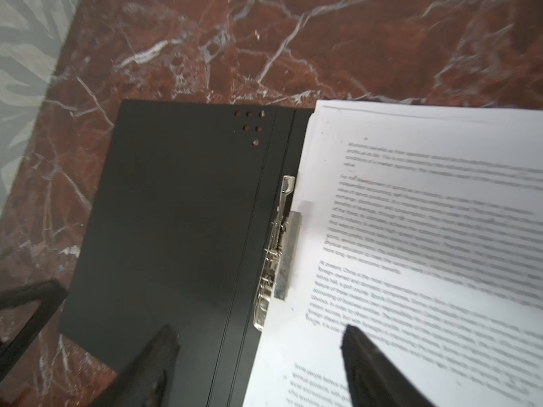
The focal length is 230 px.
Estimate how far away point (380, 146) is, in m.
0.197
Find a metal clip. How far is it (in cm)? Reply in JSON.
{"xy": [280, 250], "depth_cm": 21.4}
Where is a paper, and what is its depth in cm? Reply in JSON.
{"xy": [443, 199], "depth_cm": 17.5}
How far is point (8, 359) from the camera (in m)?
0.158
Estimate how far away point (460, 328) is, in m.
0.159
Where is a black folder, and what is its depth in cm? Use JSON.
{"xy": [187, 205], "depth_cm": 26.0}
